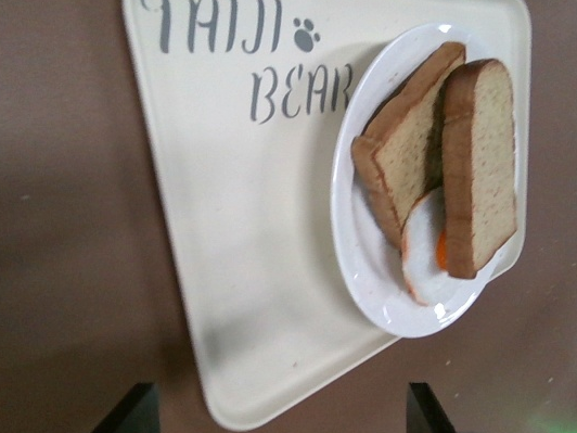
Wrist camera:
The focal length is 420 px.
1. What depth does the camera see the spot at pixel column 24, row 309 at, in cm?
The depth is 18.4cm.
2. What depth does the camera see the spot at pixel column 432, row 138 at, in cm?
The depth is 28.7cm.
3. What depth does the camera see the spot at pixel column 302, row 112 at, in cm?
The depth is 25.8cm.
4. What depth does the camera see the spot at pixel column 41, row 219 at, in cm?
The depth is 18.5cm.
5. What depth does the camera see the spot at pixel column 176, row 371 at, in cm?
The depth is 22.8cm.
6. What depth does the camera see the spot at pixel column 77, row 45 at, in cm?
The depth is 18.6cm.
